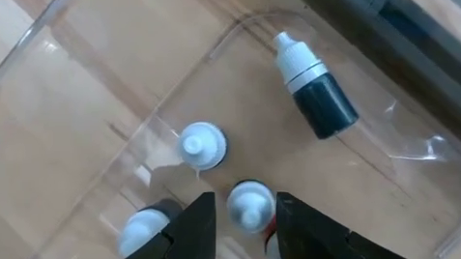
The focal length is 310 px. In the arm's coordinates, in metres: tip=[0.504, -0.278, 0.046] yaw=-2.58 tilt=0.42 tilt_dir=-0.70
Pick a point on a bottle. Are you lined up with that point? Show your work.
Bottle: pixel (249, 206)
Where the gripper would land: (246, 203)
Error right in the image ≈ 0.001 m
Error up in the image ≈ 0.000 m
Image right, in the arm's axes = (cos(yaw), sin(yaw)) = (cos(-2.58), sin(-2.58)) = (-0.846, -0.533)
Image up, in the arm's axes = (-sin(yaw), cos(yaw)) = (0.533, -0.846)
Move = error right * image right + error up * image up = 0.001 * (-0.846, -0.533) + 0.000 * (0.533, -0.846) = (-0.001, -0.001) m
Target = tip + move = (0.504, -0.278) + (-0.001, -0.001) = (0.503, -0.279) m
Distance to move = sqrt((-0.001)^2 + (-0.001)^2) = 0.001 m
Lined up (within 0.02 m)? 0.001 < 0.02, so yes
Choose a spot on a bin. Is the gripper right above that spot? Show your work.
Bin: pixel (49, 91)
Where the gripper would land: (246, 203)
Error right in the image ≈ -0.102 m
Error up in the image ≈ 0.051 m
Image right, in the arm's axes = (cos(yaw), sin(yaw)) = (cos(-2.58), sin(-2.58)) = (-0.846, -0.533)
Image up, in the arm's axes = (-sin(yaw), cos(yaw)) = (0.533, -0.846)
Move = error right * image right + error up * image up = -0.102 * (-0.846, -0.533) + 0.051 * (0.533, -0.846) = (0.113, 0.011) m
Target = tip + move = (0.504, -0.278) + (0.113, 0.011) = (0.617, -0.267) m
Distance to move = sqrt(0.113^2 + 0.011^2) = 0.114 m
Lined up (within 0.02 m)? 0.114 >= 0.02, so no
